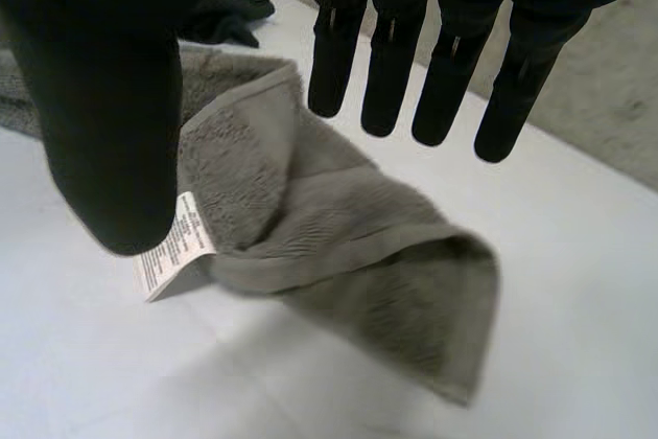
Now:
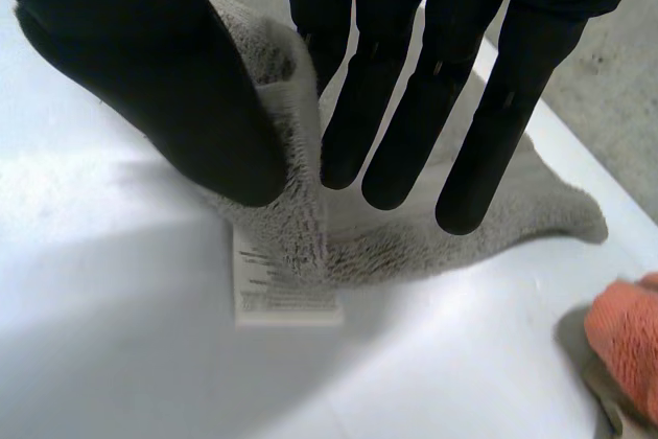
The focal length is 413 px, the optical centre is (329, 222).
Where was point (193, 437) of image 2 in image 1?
out of view
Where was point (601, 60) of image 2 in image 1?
[636, 104]
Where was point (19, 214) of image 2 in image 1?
out of view
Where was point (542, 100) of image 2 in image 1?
[586, 156]
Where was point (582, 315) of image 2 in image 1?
out of view
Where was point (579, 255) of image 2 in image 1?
out of view
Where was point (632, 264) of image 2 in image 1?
out of view
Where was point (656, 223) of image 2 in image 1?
out of view
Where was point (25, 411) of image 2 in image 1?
out of view
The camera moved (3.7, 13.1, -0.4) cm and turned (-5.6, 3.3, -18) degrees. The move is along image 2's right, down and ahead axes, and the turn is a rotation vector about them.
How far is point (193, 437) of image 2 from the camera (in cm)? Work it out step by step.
In image 1: out of view, so can't triangulate
Estimated depth ~ 11.2 cm
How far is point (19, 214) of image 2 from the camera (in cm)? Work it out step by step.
In image 1: out of view, so can't triangulate
Estimated depth ~ 12.0 cm
